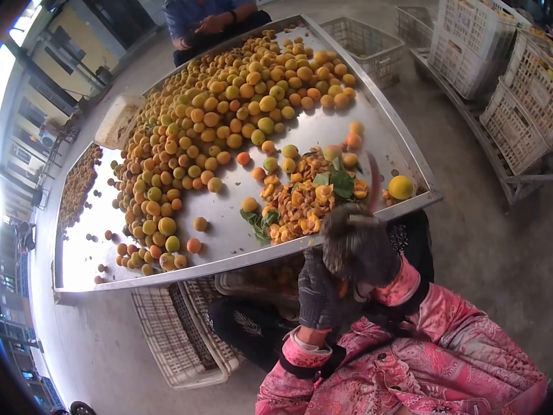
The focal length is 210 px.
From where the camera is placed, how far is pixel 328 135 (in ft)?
1.70

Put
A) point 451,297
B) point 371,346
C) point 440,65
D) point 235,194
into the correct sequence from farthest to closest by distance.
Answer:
point 440,65 > point 235,194 > point 371,346 > point 451,297

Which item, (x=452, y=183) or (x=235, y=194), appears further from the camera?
(x=452, y=183)

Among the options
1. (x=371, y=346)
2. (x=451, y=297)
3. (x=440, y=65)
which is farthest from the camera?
(x=440, y=65)

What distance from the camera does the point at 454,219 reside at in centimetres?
64.7

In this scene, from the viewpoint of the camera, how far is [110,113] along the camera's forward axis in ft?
2.63

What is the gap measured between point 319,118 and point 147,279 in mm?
658

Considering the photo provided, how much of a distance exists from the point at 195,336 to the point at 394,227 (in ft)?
3.17

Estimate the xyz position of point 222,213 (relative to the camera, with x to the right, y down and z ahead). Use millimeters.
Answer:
(-141, 17, 542)

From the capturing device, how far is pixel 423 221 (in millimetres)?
377

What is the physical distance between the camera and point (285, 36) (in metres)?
0.73

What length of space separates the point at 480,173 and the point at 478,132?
182mm

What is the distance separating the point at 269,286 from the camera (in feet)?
2.39

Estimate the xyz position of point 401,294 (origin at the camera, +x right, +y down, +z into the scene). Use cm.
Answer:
(16.8, 12.2, 23.6)

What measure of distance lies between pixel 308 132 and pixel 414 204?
33.1cm

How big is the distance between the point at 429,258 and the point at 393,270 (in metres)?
0.23

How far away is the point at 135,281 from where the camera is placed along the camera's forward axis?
50.0 centimetres

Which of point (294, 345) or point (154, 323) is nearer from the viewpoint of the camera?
point (294, 345)

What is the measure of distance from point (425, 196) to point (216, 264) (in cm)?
46.2

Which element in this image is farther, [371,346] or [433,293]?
[371,346]

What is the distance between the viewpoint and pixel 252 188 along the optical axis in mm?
536

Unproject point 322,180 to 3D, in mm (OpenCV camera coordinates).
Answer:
(97, -57, 441)

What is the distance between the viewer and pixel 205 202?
1.897ft
